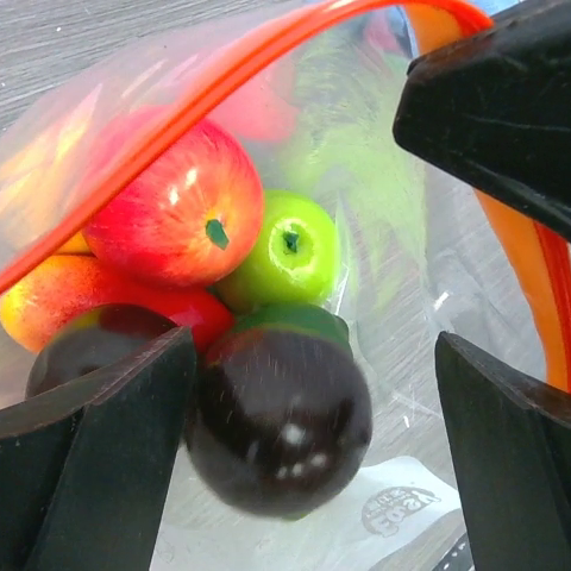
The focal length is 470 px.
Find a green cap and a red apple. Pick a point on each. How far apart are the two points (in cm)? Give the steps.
Green cap: pixel (303, 319), depth ≈ 18.1 cm
Red apple: pixel (171, 202), depth ≈ 17.3 cm
Offset across the image ≈ 6.6 cm
Depth offset = 18.1 − 17.3 = 0.8 cm
Distance = √(offset across the image² + depth offset²) = √(6.6² + 0.8²) = 6.6 cm
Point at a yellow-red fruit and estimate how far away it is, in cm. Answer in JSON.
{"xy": [52, 299], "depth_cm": 19.2}
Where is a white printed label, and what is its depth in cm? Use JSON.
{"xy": [397, 513], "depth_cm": 32.4}
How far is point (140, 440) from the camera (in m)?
0.10
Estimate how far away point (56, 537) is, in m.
0.07
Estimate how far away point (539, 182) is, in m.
0.06
